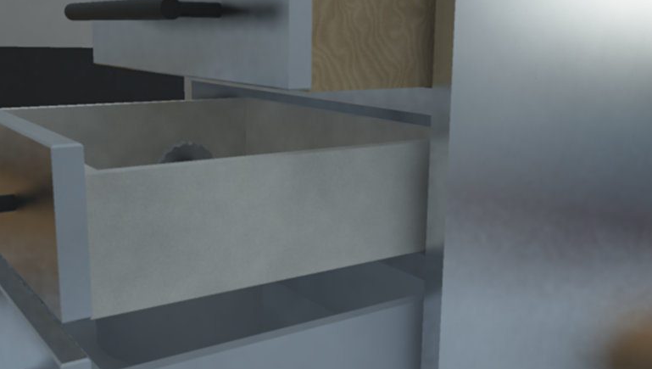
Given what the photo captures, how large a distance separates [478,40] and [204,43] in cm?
14.2

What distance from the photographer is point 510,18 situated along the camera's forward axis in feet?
1.231

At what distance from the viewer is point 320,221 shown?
35.6 cm

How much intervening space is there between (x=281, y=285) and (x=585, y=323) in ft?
0.777

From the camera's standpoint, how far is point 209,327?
1.477 ft

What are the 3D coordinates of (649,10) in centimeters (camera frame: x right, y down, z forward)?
(19.2, -10.3, 44.1)

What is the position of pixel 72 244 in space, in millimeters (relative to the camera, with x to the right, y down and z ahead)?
(-98, 23, 288)

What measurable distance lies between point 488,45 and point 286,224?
13.5cm

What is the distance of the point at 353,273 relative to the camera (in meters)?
0.510

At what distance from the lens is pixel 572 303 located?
448 mm

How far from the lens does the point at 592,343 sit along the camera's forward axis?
467 mm

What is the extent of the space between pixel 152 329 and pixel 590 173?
275 millimetres

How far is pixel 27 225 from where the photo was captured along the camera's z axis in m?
0.321

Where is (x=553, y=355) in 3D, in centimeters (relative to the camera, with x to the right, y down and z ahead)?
(13.6, 10.2, 44.6)

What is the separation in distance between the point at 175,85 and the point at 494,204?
0.841 metres

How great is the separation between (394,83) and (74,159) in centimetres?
16.0

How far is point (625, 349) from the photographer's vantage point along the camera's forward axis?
491 mm

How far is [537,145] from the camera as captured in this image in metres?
0.404
